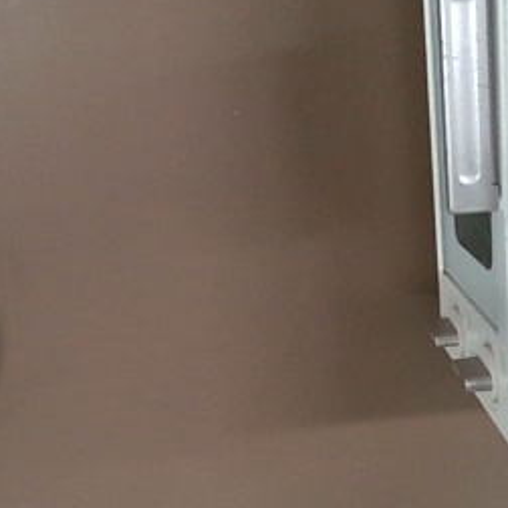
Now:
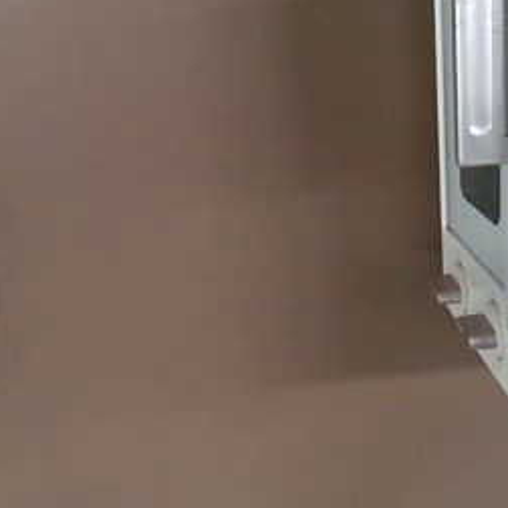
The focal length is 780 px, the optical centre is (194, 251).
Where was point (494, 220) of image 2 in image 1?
[487, 265]
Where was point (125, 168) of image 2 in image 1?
[129, 215]
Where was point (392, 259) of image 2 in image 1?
[390, 302]
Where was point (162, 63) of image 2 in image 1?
[164, 114]
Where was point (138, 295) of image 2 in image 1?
[141, 338]
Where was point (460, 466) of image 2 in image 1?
out of view
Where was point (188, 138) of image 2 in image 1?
[190, 185]
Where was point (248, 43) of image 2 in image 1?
[248, 94]
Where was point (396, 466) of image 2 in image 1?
out of view
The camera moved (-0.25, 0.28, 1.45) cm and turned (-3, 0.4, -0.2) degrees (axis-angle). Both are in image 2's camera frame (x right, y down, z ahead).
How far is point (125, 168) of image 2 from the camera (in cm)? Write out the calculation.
In image 1: (129, 215)
Lens distortion: small
Corrected for the turn = (129, 215) rotated by (3, -0.4, 0.2) degrees = (123, 174)
Shift in y = 174 − 168 = 6 px, too small to triangulate
Depth ≈ 60.3 cm
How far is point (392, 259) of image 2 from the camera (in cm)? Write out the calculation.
In image 1: (390, 302)
Lens distortion: small
Corrected for the turn = (390, 302) rotated by (3, -0.4, 0.2) degrees = (384, 262)
Shift in x = 384 − 392 = -8 px, too small to triangulate
Depth ≈ 62.2 cm
